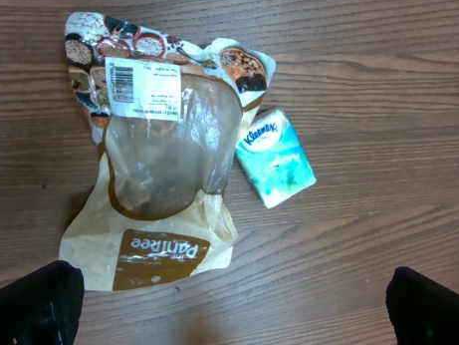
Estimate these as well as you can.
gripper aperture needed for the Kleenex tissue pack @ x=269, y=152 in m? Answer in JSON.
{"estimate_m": 0.052}
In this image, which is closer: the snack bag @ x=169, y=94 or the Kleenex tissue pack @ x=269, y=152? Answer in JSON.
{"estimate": "snack bag"}
